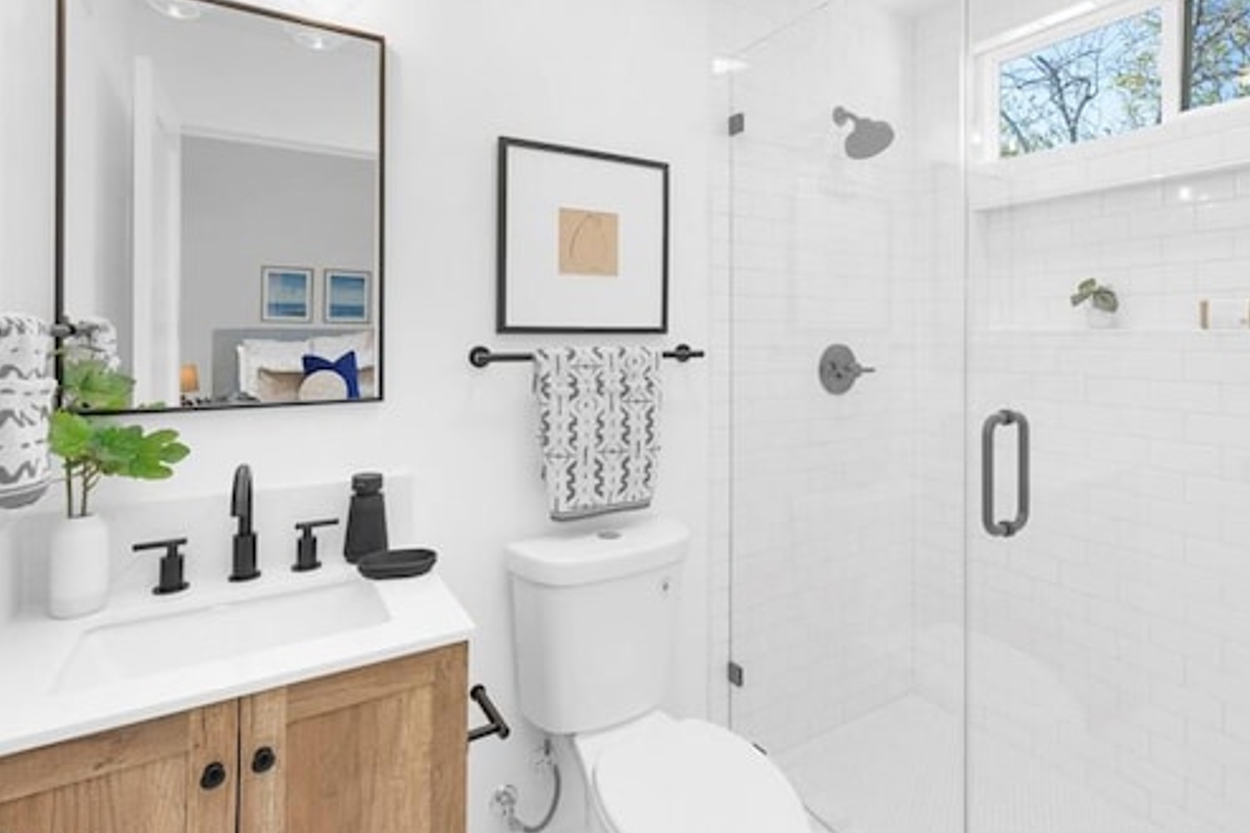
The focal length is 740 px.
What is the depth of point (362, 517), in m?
1.483
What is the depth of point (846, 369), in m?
1.958
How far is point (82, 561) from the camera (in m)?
1.202
